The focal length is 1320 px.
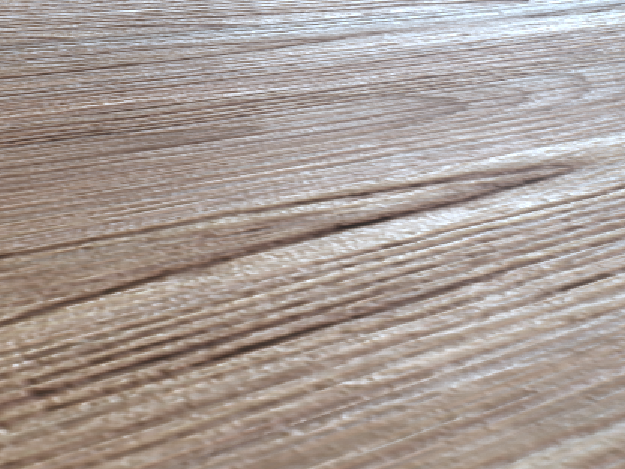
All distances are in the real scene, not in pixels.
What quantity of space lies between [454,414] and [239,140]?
148mm

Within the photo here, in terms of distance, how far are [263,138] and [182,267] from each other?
0.09 m

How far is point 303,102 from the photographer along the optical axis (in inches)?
15.1

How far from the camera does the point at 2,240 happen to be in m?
0.27

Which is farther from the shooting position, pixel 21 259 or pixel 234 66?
pixel 234 66

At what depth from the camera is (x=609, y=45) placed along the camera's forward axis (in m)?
0.50

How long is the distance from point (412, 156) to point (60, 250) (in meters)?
0.11

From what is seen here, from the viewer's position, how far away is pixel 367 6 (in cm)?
54

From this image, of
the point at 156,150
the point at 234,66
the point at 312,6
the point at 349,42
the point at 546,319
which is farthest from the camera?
the point at 312,6

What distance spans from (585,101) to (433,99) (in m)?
0.05

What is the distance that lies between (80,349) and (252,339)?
29mm

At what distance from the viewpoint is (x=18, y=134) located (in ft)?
1.10

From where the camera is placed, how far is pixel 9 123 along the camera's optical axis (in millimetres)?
343

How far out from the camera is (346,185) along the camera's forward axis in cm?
31

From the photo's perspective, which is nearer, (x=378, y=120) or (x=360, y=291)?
(x=360, y=291)

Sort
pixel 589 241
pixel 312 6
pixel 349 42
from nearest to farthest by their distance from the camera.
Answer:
pixel 589 241 < pixel 349 42 < pixel 312 6

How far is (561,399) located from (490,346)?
0.02 meters

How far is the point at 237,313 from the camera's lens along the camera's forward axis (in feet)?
0.79

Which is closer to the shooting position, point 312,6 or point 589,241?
point 589,241

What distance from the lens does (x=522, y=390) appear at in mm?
220

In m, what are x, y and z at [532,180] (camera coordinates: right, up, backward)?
(0.05, 0.01, -0.33)

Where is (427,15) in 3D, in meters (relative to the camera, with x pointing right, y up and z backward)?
(0.05, 0.09, -0.53)

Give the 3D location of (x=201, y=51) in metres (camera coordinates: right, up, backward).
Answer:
(-0.04, 0.06, -0.44)
